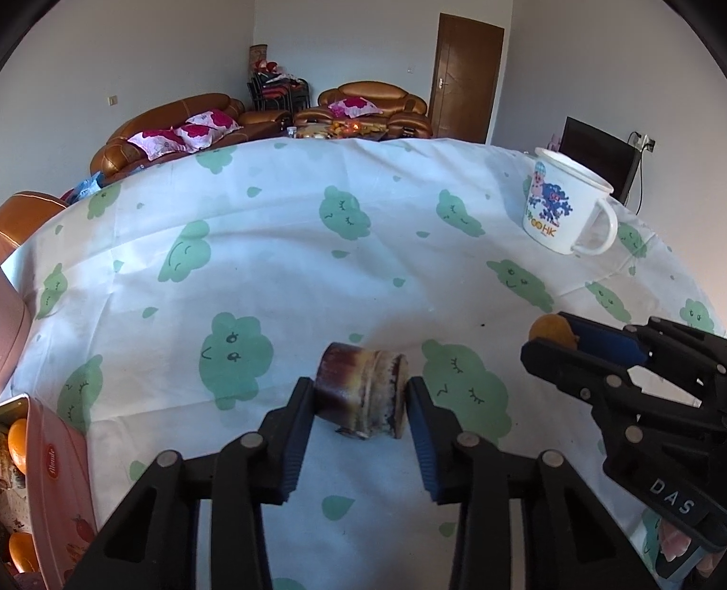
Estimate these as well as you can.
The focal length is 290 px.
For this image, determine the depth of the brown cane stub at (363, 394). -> 0.102 meters
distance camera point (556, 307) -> 0.197 meters
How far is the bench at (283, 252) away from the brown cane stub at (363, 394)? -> 0.145 meters
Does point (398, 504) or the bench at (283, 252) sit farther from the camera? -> the bench at (283, 252)
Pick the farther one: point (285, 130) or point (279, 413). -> point (285, 130)
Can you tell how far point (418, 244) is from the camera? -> 0.242 meters
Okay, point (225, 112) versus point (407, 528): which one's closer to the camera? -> point (407, 528)
